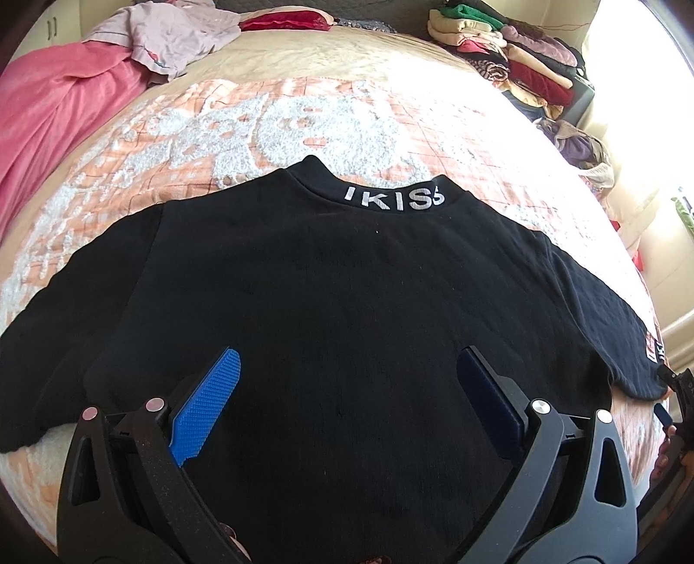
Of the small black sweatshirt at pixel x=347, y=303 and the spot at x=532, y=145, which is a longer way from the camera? the spot at x=532, y=145
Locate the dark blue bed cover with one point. no dark blue bed cover in this image
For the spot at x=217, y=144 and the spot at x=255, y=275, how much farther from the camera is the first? 88 mm
